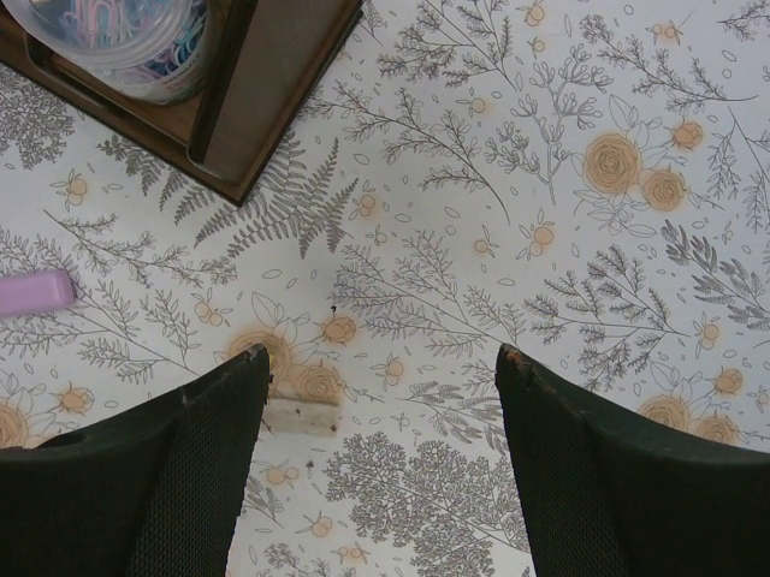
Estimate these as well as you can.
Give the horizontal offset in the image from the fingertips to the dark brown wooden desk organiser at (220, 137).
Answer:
left by 7.2 cm
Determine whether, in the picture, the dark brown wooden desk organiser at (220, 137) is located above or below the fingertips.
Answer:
above
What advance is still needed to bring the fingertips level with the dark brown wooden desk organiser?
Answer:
10.6 cm
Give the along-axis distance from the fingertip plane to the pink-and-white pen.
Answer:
9.4 cm
